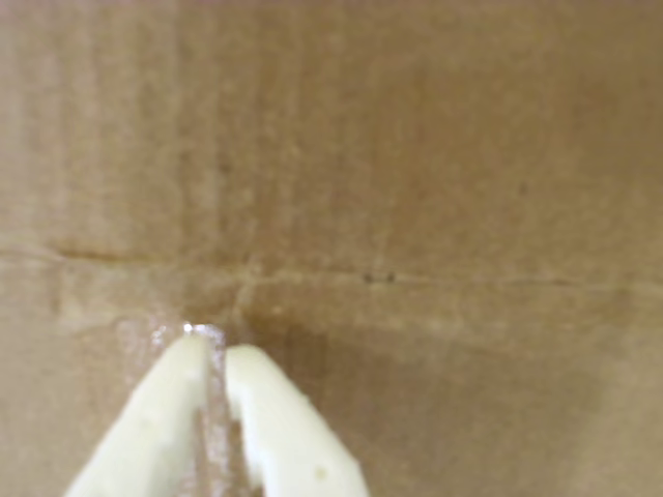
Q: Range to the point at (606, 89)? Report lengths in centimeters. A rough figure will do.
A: 10 cm
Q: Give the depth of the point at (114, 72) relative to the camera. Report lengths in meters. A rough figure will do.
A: 0.10 m
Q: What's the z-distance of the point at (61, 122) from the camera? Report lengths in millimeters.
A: 102 mm
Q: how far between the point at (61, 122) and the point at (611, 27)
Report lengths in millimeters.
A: 62 mm
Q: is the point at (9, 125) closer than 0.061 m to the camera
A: nope
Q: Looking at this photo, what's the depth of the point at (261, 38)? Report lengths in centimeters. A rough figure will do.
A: 10 cm
